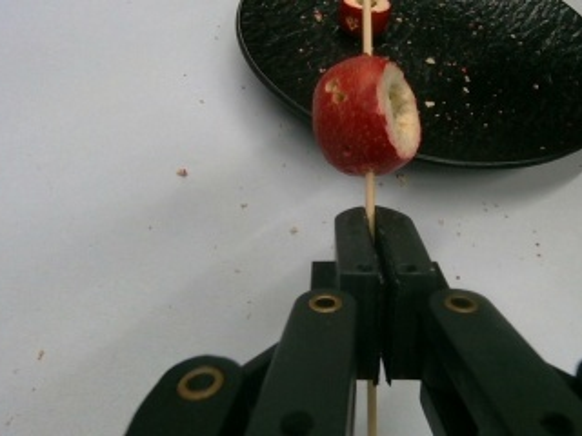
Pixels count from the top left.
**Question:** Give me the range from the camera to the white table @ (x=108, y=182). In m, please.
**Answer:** 0.175 m

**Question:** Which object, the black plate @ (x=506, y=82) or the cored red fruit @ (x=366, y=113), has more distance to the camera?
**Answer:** the black plate

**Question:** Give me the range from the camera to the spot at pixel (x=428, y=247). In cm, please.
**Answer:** 15.8 cm

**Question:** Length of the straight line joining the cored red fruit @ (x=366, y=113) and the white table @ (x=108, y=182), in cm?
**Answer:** 13.3 cm

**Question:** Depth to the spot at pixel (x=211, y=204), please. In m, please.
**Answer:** 0.169 m

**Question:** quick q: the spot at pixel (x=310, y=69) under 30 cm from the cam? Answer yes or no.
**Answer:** yes

